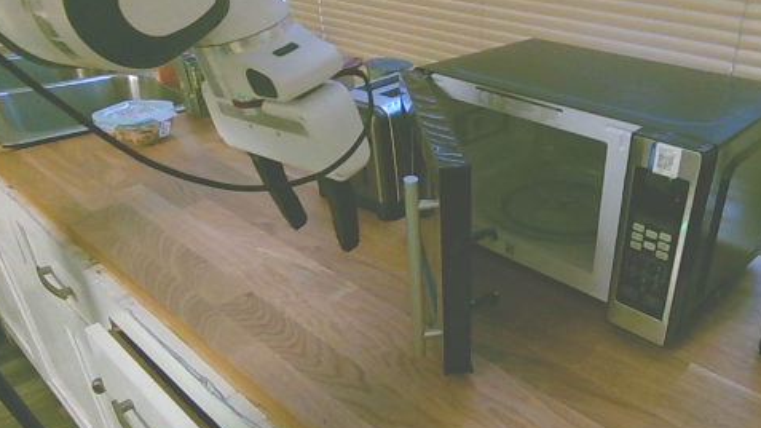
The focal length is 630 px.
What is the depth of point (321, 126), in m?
0.50
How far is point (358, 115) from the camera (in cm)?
52.4
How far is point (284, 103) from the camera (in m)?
0.50
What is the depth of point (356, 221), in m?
0.62
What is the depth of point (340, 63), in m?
0.51
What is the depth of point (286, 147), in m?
0.57
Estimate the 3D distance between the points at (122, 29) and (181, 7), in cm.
4.2
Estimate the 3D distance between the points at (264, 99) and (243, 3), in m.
0.07
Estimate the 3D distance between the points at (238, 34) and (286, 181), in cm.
18.7
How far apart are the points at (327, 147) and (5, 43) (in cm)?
25.1
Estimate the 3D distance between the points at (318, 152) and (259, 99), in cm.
6.8
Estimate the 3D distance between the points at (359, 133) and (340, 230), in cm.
11.8
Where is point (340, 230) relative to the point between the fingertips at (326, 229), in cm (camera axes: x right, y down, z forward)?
2.4, 0.3, -4.5
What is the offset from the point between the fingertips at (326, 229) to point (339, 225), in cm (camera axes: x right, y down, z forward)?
2.3, -0.2, -4.9
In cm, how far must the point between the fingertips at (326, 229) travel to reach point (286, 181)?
6.4
